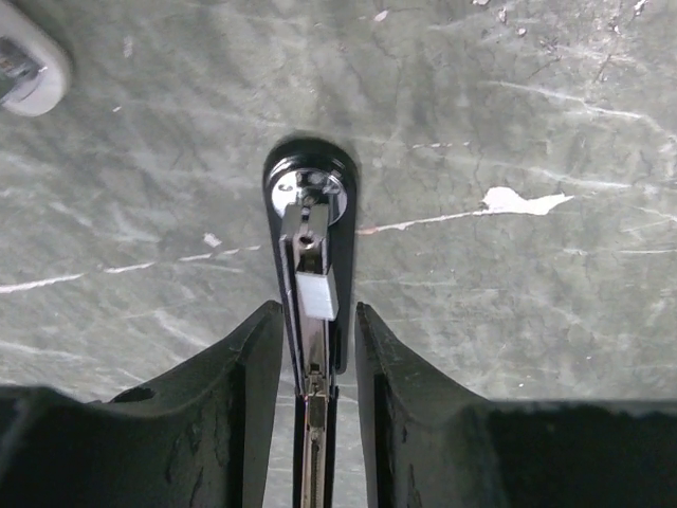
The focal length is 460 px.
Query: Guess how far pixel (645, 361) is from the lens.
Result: 262 millimetres
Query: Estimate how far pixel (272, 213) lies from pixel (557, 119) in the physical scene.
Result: 109 millimetres
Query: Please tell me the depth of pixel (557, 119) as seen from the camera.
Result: 157 millimetres
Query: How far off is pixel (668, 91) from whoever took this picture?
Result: 149 millimetres
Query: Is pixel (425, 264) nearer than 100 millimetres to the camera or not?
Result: No
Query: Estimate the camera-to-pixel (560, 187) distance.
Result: 178 millimetres
